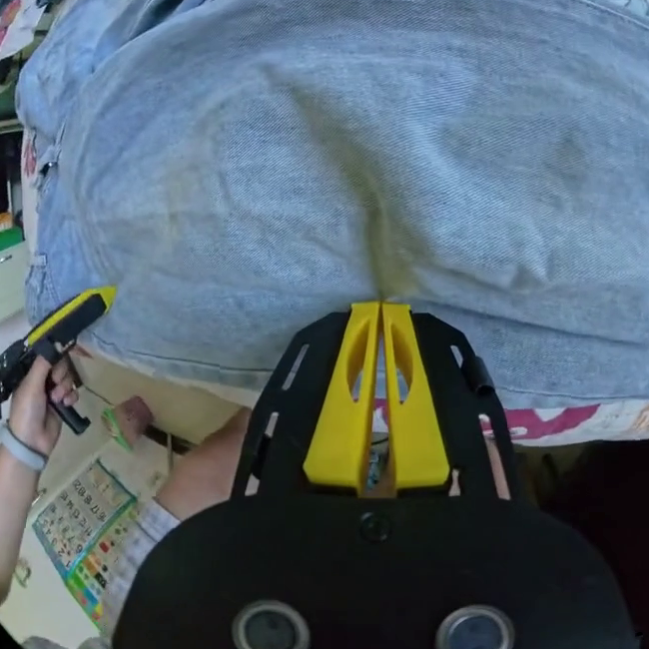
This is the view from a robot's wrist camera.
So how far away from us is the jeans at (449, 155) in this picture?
Depth: 10.1 centimetres.
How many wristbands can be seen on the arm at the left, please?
There is one wristband on that arm.
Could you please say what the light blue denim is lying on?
A white cloth with pink patterns
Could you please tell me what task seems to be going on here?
Someone seems to be using hand-held grippers to handle or fold a piece of clothing.
